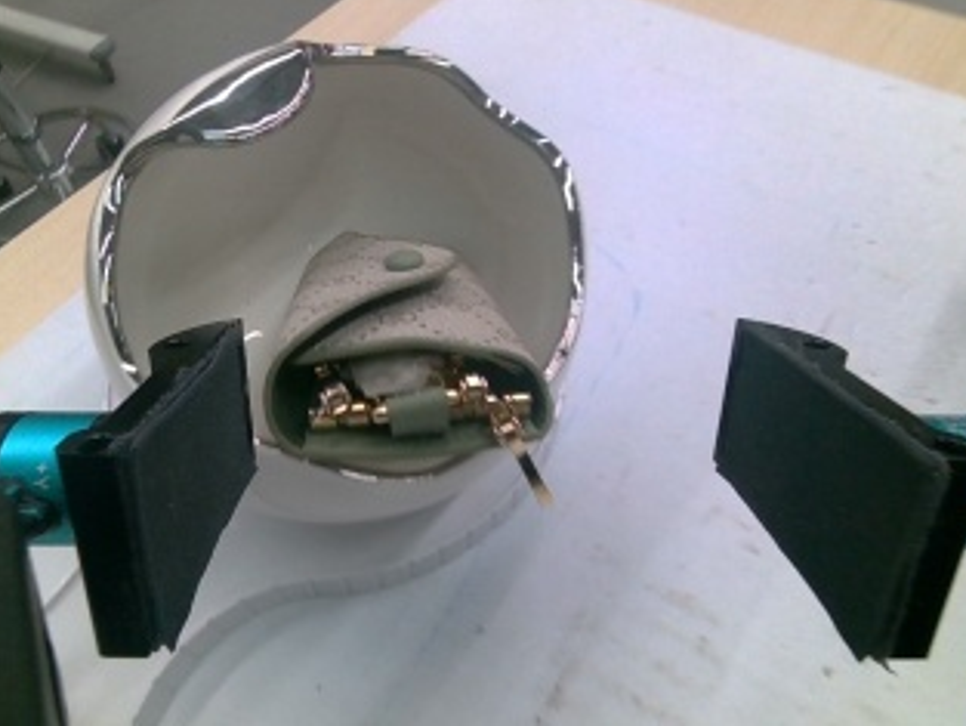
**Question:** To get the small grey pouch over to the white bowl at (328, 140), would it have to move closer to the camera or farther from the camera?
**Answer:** Farther

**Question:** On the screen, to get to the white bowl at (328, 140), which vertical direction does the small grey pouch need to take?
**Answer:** Up

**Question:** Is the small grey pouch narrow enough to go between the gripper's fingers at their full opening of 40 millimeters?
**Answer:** Nope

